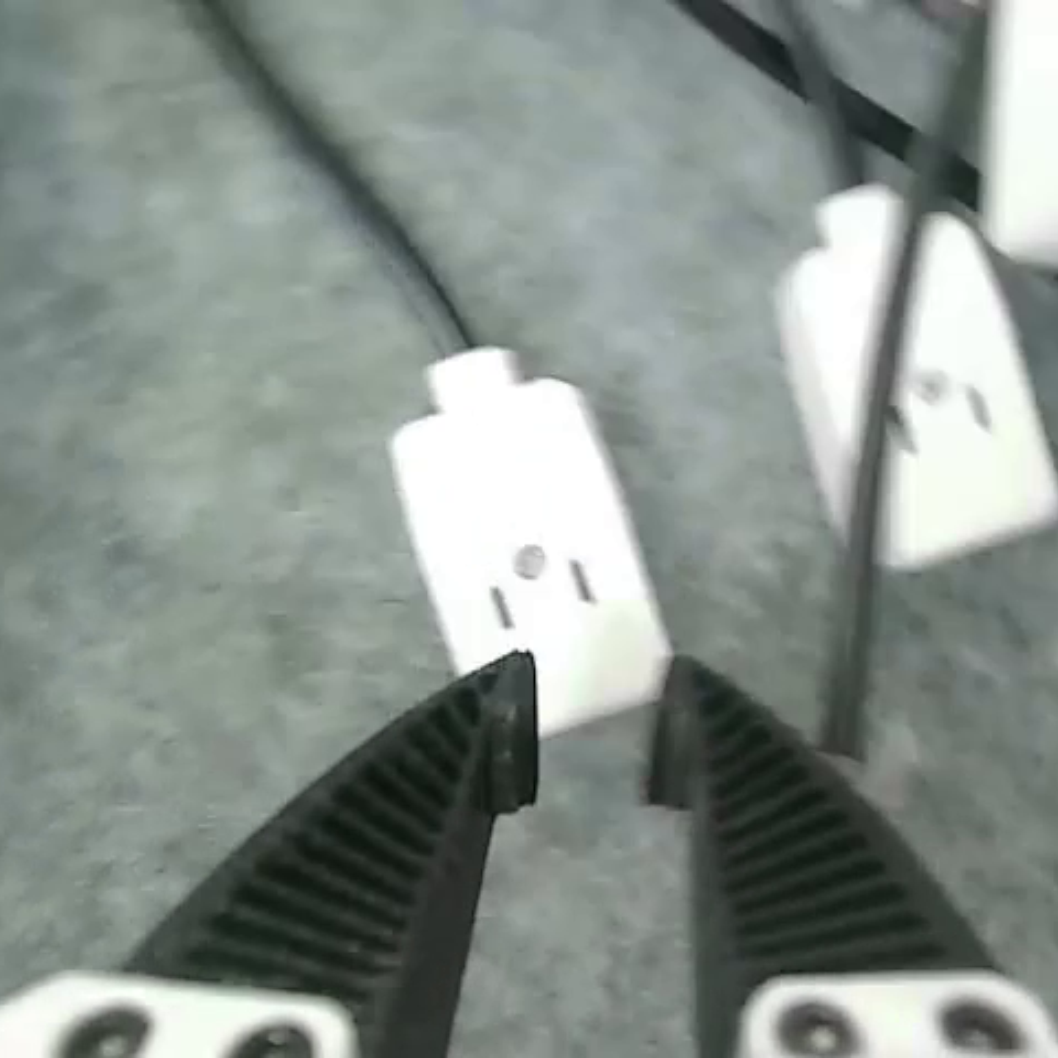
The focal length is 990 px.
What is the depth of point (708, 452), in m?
0.168
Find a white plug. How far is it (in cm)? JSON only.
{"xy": [508, 490], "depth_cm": 14.9}
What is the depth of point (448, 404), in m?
0.150
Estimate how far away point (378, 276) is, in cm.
15.9
